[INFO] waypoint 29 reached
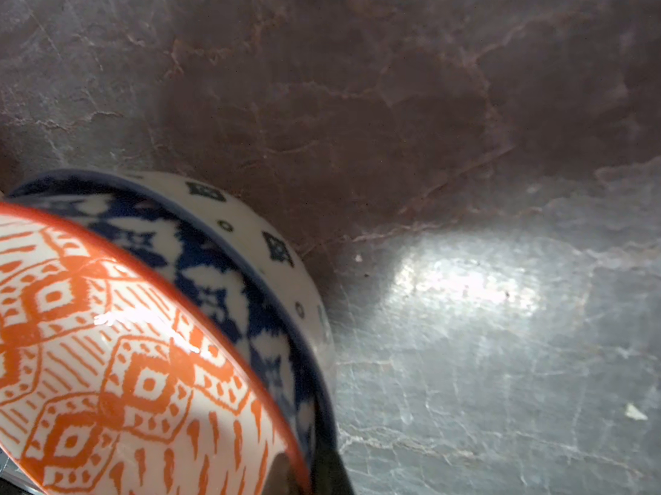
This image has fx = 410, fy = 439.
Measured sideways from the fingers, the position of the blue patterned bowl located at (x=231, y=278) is 14 mm to the left.
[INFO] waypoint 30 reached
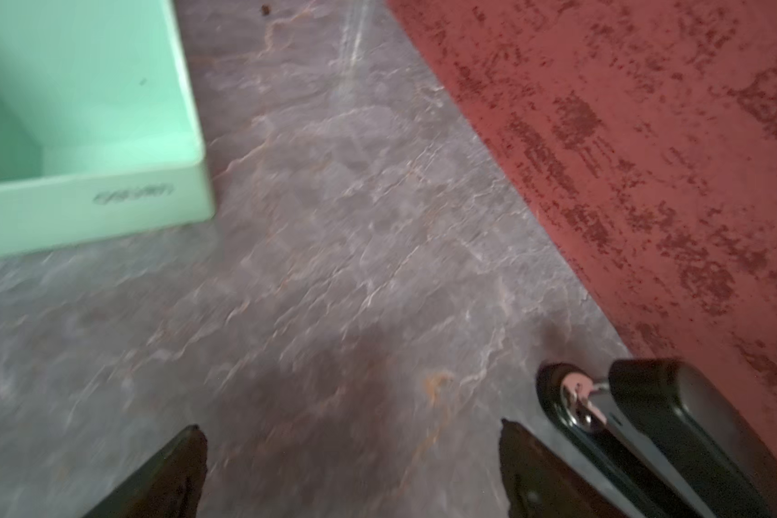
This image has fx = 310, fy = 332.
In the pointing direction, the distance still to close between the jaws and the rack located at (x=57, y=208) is 67 mm.
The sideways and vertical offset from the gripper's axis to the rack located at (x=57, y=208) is 128 mm to the left and 50 mm up.
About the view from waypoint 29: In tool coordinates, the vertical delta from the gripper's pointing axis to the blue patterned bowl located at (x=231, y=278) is 47 mm up.
